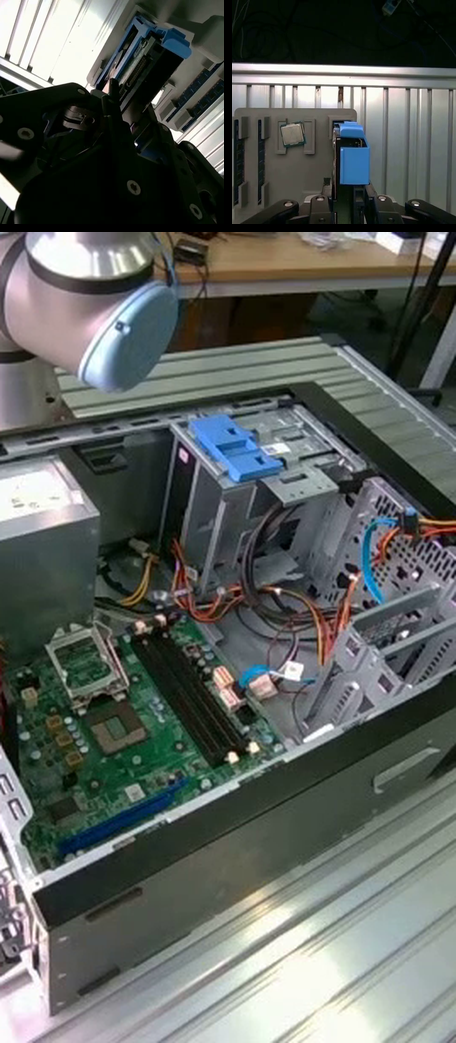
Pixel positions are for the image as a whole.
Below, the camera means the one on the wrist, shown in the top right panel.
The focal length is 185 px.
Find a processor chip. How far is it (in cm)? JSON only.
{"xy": [292, 134], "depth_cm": 30.1}
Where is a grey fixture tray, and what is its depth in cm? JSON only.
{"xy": [313, 179], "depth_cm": 31.4}
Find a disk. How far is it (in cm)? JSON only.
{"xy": [354, 156], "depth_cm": 12.1}
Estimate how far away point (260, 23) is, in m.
1.135
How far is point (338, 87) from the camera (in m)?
0.325
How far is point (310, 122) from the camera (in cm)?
30.6
